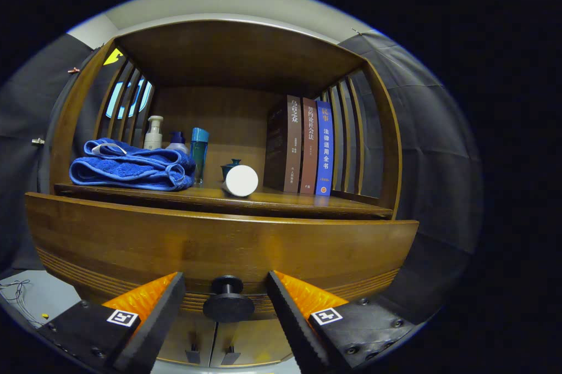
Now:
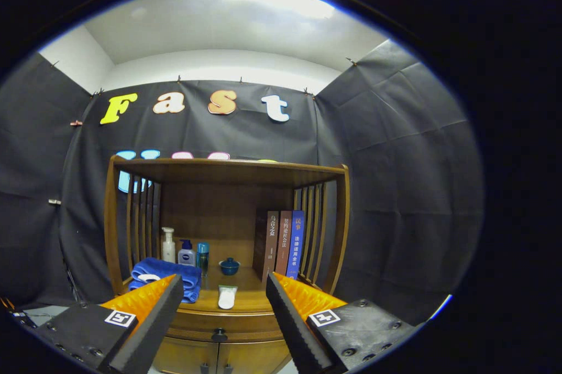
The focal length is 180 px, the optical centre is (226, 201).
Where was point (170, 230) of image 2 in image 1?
[158, 118]
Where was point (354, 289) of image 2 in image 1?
hidden
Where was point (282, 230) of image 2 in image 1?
[307, 119]
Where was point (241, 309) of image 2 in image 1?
[266, 201]
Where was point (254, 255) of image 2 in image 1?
[266, 165]
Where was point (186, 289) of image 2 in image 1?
[166, 166]
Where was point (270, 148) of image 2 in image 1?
hidden
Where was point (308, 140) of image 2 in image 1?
hidden
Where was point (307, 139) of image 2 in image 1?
hidden
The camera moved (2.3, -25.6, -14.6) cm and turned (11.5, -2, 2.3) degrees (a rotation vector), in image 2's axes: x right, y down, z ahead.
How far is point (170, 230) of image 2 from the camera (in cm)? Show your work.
Match in image 1: (158, 118)
Lens distortion: too large to triangulate
Depth by eye ≈ 55.3 cm
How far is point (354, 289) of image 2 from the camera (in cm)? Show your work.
Match in image 1: hidden, so can't triangulate
Depth by eye ≈ 68.3 cm
